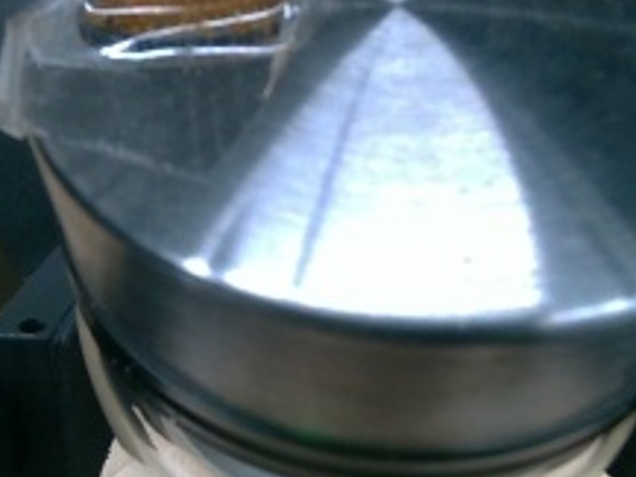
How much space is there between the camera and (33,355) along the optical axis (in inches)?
2.76

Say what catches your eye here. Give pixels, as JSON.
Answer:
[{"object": "lid", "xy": [464, 147]}]

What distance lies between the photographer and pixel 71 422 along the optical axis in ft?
0.24

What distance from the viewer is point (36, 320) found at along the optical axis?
7.3 cm

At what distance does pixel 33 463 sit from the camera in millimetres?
75

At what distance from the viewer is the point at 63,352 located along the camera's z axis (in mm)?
71
